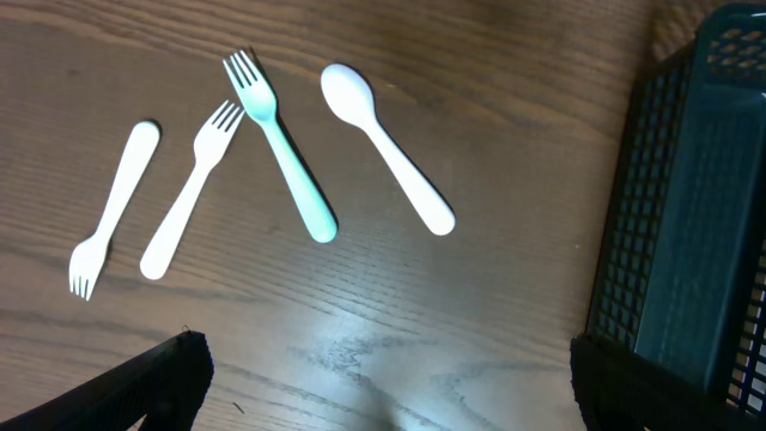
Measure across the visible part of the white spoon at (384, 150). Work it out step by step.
Actual size ≈ 16.0 cm
Endpoints: (328, 66), (441, 235)
Size in the image = √((441 − 328)² + (235 − 66)²) = 203 px
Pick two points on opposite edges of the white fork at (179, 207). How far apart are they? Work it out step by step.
Actual size ≈ 15.9 cm
Endpoints: (146, 275), (230, 104)
Size in the image = √((230 − 146)² + (275 − 104)²) = 191 px
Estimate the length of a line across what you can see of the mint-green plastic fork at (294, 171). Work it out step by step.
Actual size ≈ 16.7 cm
Endpoints: (235, 53), (329, 241)
Size in the image = √((329 − 235)² + (241 − 53)²) = 210 px
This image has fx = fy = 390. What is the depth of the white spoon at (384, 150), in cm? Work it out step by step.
Distance = focal length × actual size / size in the image = 390 × 16.0 / 203 = 30.7 cm
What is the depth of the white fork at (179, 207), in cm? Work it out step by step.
Distance = focal length × actual size / size in the image = 390 × 15.9 / 191 = 32.5 cm
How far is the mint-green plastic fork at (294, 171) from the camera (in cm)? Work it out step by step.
Distance = focal length × actual size / size in the image = 390 × 16.7 / 210 = 31.0 cm
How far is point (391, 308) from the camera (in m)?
0.32
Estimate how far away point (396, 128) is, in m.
0.31
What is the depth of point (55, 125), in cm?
31.9
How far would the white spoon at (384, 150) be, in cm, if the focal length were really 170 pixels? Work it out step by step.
Distance = focal length × actual size / size in the image = 170 × 16.0 / 203 = 13.4 cm
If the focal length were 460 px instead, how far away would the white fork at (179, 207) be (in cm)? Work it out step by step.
Distance = focal length × actual size / size in the image = 460 × 15.9 / 191 = 38.3 cm
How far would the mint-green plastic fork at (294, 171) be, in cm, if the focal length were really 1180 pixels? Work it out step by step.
Distance = focal length × actual size / size in the image = 1180 × 16.7 / 210 = 93.8 cm
